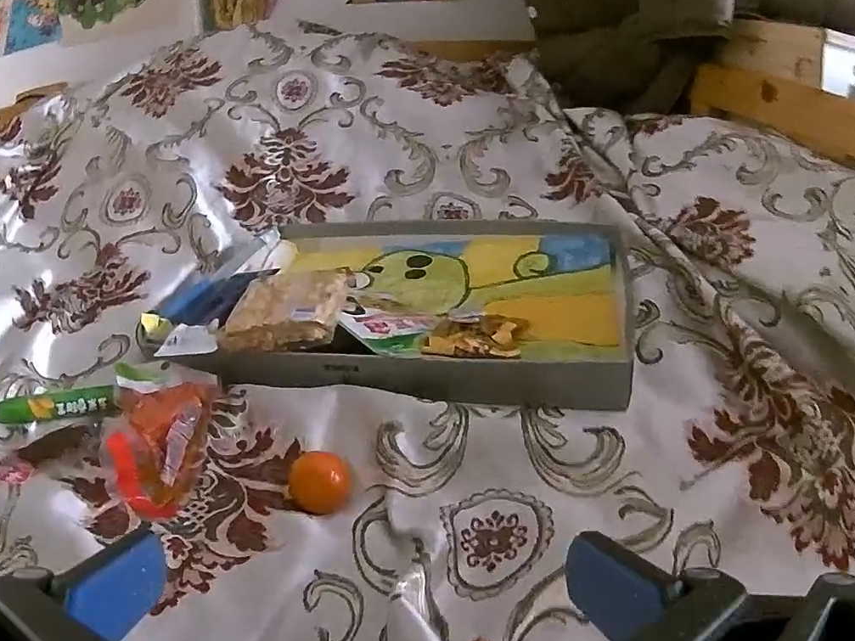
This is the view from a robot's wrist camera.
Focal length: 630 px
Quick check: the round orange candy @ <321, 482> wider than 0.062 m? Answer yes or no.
no
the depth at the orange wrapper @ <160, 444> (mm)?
approximately 365 mm
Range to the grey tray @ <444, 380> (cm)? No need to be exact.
approximately 38 cm
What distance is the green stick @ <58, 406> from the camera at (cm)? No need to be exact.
approximately 40 cm
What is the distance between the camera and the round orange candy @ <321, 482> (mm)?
approximately 338 mm
